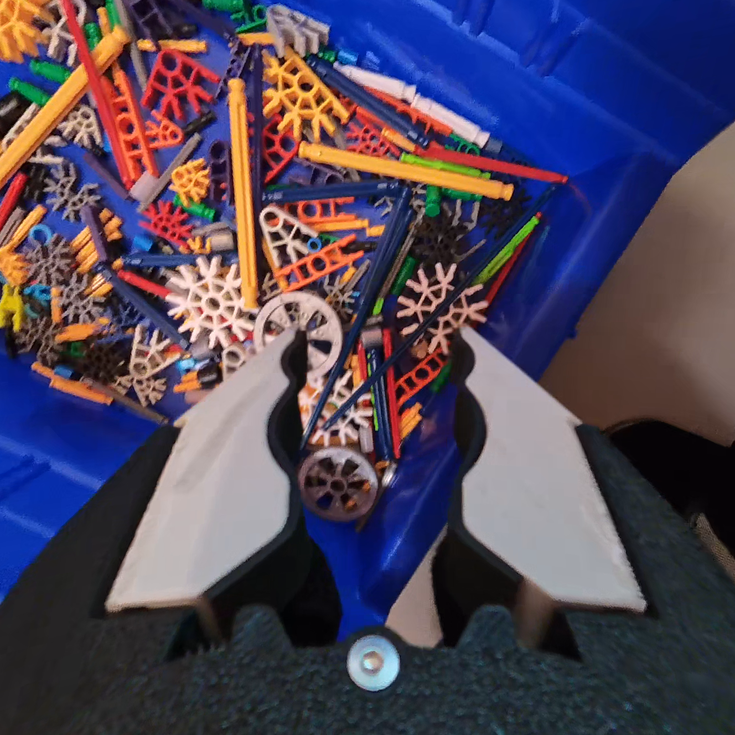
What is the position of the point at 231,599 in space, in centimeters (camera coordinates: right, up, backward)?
(-1.9, -3.3, -6.4)

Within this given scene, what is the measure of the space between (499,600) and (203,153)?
0.644 ft

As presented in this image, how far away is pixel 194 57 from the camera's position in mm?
182

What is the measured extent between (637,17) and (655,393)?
162 millimetres

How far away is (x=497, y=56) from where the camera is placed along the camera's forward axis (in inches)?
5.34

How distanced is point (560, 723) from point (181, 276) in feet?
0.625

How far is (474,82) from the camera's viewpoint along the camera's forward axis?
155 millimetres

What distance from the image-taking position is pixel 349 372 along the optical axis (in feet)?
0.657

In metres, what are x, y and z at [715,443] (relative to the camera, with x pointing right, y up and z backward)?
(0.169, -0.037, -0.211)

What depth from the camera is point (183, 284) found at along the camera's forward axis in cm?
18.6

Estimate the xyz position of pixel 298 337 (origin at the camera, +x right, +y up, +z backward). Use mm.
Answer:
(-19, 8, -126)

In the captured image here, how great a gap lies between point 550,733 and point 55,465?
186 millimetres

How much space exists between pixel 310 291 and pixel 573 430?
0.427ft

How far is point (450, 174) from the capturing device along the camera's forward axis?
17.8 cm

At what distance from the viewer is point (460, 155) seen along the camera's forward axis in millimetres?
178

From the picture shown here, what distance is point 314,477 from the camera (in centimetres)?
21.2

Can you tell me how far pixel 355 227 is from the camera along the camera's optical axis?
19.2cm
